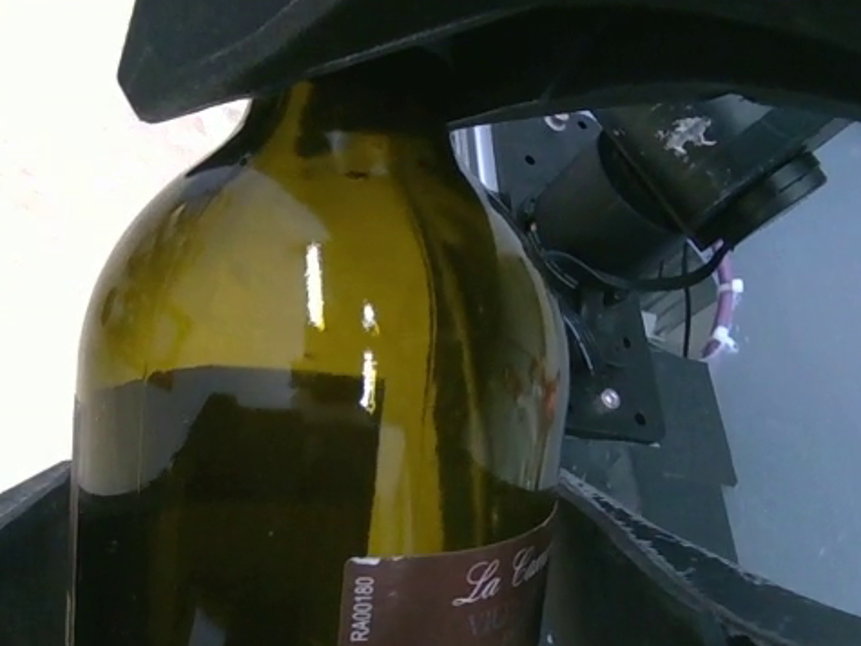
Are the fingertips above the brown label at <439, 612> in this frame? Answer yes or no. Yes.
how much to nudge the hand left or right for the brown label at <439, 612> Roughly 1.8 centimetres right for the brown label at <439, 612>.
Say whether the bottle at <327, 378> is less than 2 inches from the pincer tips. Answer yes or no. No.
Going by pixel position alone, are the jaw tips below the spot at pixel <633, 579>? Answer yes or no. No.
